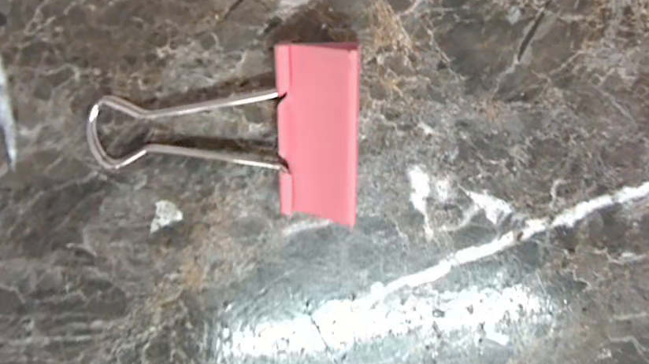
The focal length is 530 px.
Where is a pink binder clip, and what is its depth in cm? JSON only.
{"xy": [312, 163], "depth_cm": 16.9}
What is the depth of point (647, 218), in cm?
21.6
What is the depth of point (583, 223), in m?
0.209
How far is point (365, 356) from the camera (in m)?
0.200
